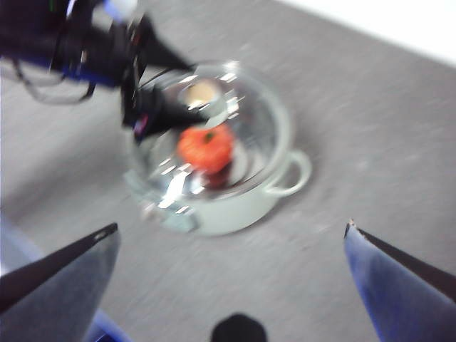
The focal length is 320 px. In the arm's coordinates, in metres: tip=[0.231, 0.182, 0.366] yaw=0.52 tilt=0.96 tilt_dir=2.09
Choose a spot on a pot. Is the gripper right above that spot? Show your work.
Pot: pixel (235, 193)
Where the gripper would land: (229, 338)
Error right in the image ≈ 0.005 m
Error up in the image ≈ 0.138 m
Image right, in the arm's axes = (cos(yaw), sin(yaw)) = (cos(0.52), sin(0.52)) = (0.868, 0.497)
Image up, in the arm's axes = (-sin(yaw), cos(yaw)) = (-0.497, 0.868)
Move = error right * image right + error up * image up = 0.005 * (0.868, 0.497) + 0.138 * (-0.497, 0.868) = (-0.064, 0.122) m
New position = tip + move = (0.231, 0.182) + (-0.064, 0.122) = (0.167, 0.304) m
Length of the move = sqrt((-0.064)^2 + 0.122^2) = 0.138 m
Lined up (within 0.02 m)? 0.138 >= 0.02, so no
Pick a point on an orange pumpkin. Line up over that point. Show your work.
Orange pumpkin: pixel (205, 149)
Where the gripper would land: (229, 338)
Error right in the image ≈ -0.037 m
Error up in the image ≈ 0.227 m
Image right, in the arm's axes = (cos(yaw), sin(yaw)) = (cos(0.52), sin(0.52)) = (0.868, 0.497)
Image up, in the arm's axes = (-sin(yaw), cos(yaw)) = (-0.497, 0.868)
Move = error right * image right + error up * image up = -0.037 * (0.868, 0.497) + 0.227 * (-0.497, 0.868) = (-0.145, 0.179) m
New position = tip + move = (0.231, 0.182) + (-0.145, 0.179) = (0.086, 0.361) m
Length of the move = sqrt((-0.145)^2 + 0.179^2) = 0.230 m
Lined up already (within 0.02 m)? 0.230 >= 0.02, so no
